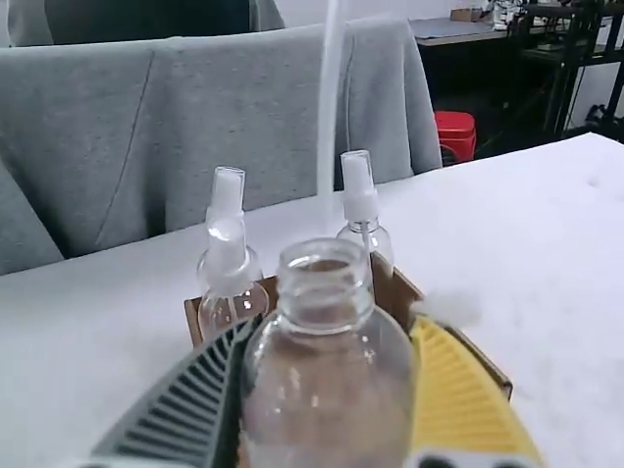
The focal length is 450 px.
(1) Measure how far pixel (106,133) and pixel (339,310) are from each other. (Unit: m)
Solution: Approx. 0.365 m
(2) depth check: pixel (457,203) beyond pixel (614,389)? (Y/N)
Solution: Y
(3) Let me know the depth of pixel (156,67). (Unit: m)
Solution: Approx. 0.376 m
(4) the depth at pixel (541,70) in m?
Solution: Approx. 1.356 m
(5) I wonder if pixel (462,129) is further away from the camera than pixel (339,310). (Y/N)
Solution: Y
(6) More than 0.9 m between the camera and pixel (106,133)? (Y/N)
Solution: N
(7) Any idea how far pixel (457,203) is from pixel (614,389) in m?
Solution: Approx. 0.218 m
